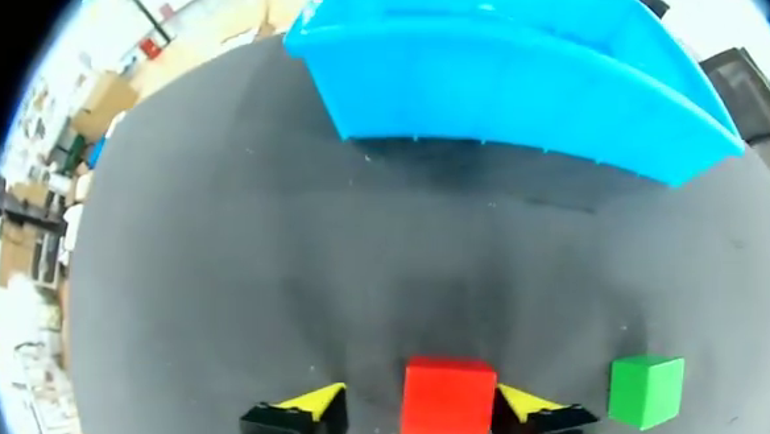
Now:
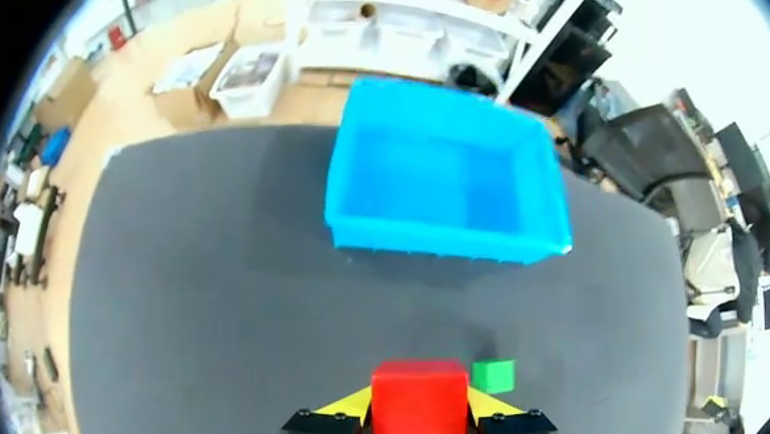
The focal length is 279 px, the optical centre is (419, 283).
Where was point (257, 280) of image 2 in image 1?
[220, 211]
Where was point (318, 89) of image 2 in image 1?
hidden
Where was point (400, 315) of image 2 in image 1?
[472, 262]
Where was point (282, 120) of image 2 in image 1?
hidden
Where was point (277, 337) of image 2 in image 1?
[236, 304]
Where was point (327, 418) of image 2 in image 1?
on the gripper
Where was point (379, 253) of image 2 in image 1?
[426, 147]
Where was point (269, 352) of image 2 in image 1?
[224, 332]
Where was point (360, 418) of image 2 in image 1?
on the gripper
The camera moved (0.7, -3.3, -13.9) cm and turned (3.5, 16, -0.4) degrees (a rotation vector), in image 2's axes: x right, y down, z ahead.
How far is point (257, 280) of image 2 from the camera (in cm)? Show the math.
Match in image 1: (220, 211)
Lens distortion: too large to triangulate
Depth: about 23.2 cm
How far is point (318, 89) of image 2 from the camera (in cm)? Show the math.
Match in image 1: hidden, so can't triangulate
Depth: about 110.6 cm
